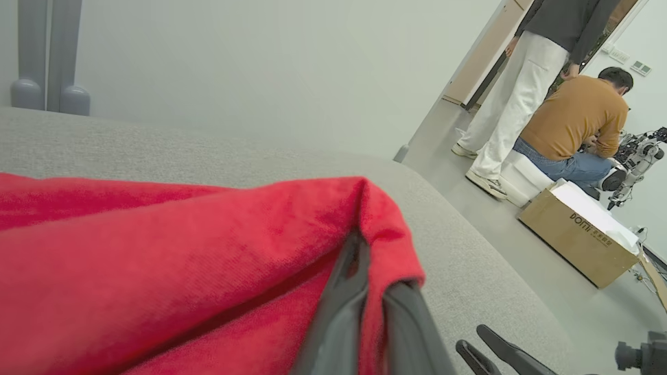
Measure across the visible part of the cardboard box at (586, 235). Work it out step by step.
Real size ~ 59.2 cm
Edges: (538, 194), (627, 270)
Apparent size = sqrt((627 - 538)**2 + (270 - 194)**2) = 117 px
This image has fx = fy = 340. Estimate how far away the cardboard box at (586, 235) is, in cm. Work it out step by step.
Depth = focal length * real size / apparent size = 340 * 59.2 / 117 = 172.0 cm
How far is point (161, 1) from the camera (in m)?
0.549
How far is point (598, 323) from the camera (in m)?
1.504
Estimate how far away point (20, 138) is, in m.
0.268
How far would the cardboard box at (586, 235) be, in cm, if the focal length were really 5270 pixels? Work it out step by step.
Depth = focal length * real size / apparent size = 5270 * 59.2 / 117 = 2666.5 cm
